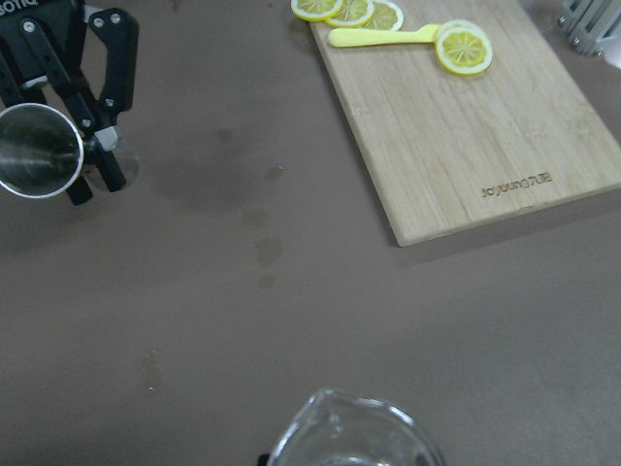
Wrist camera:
distance to the point at (6, 271) minus distance to the point at (28, 437):
5 cm
